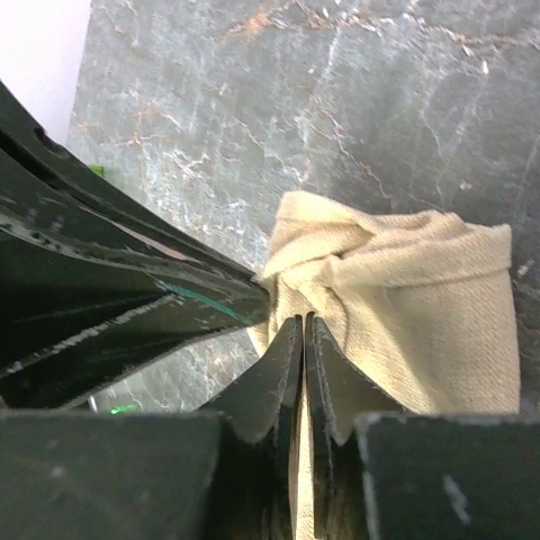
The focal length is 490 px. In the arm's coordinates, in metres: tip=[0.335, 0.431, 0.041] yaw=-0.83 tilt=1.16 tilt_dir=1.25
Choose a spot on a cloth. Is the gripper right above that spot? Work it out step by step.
Cloth: at (402, 278)
Where the gripper would land: (304, 326)
Error right in the image ≈ 0.030 m
Error up in the image ≈ 0.013 m
Image right, in the arm's axes = (cos(yaw), sin(yaw)) = (cos(-0.83), sin(-0.83)) = (0.675, -0.738)
Image up, in the arm's axes = (-sin(yaw), cos(yaw)) = (0.738, 0.675)
Move = error right * image right + error up * image up = 0.030 * (0.675, -0.738) + 0.013 * (0.738, 0.675) = (0.030, -0.013) m
Target = tip + move = (0.335, 0.431) + (0.030, -0.013) = (0.365, 0.418) m
Length of the move = sqrt(0.030^2 + (-0.013)^2) = 0.033 m
Lined up (within 0.02 m)? 0.033 >= 0.02, so no
